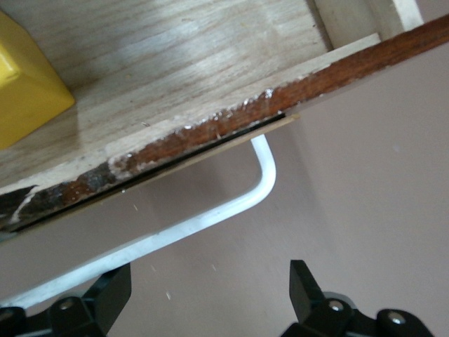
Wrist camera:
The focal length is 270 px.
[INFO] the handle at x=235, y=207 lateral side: Right
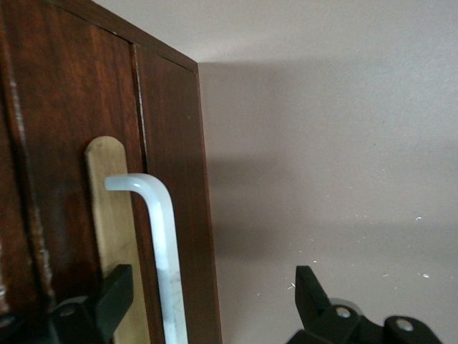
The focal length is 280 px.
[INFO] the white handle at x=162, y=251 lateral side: Left
